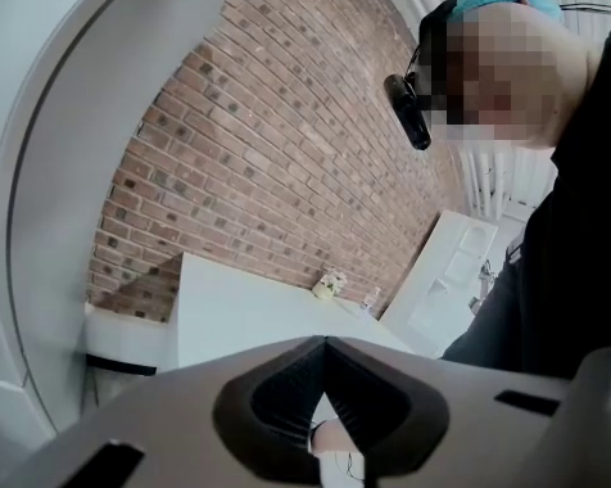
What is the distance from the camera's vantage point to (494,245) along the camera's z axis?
222.7 centimetres

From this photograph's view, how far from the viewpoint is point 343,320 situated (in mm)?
1018

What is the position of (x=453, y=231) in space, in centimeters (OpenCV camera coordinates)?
(153.7, -13.0, 168.8)

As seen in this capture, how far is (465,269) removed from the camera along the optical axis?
63.44 inches

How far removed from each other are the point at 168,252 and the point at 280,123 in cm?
67.4

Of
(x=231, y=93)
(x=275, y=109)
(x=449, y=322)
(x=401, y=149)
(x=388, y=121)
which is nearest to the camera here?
(x=231, y=93)

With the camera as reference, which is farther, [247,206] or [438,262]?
[438,262]

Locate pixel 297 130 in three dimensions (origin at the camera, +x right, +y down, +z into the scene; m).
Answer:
(-0.042, -0.479, 0.754)

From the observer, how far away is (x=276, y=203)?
843mm

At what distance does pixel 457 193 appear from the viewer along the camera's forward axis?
1.986 metres

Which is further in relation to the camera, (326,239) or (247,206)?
(326,239)

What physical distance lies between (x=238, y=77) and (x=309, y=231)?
2.447 feet

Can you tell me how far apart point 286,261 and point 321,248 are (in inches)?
8.67

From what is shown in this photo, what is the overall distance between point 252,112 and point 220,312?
699mm

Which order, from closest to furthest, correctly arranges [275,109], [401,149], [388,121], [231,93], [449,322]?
[231,93] < [275,109] < [388,121] < [401,149] < [449,322]

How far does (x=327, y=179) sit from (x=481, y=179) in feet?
7.617

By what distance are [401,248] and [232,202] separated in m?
1.471

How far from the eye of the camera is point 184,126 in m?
0.556

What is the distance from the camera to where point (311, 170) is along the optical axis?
0.863m

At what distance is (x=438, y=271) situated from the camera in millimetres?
1699

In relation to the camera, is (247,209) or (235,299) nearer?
(235,299)

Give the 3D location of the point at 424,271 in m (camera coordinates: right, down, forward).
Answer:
(1.233, 0.291, 1.794)

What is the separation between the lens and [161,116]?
50.4 cm
